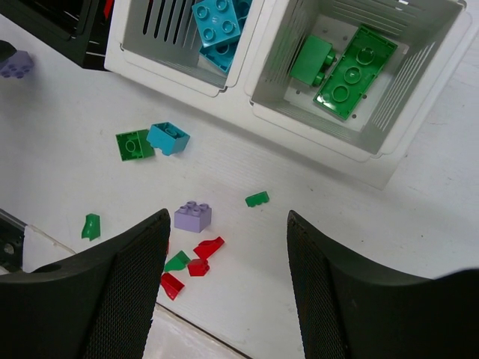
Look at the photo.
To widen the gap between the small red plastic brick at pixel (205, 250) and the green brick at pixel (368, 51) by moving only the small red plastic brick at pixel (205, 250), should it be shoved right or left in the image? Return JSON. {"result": "left"}
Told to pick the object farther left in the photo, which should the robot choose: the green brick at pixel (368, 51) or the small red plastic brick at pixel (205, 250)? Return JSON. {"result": "the small red plastic brick"}
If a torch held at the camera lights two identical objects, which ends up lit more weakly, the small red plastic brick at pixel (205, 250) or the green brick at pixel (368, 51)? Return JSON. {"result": "the small red plastic brick"}
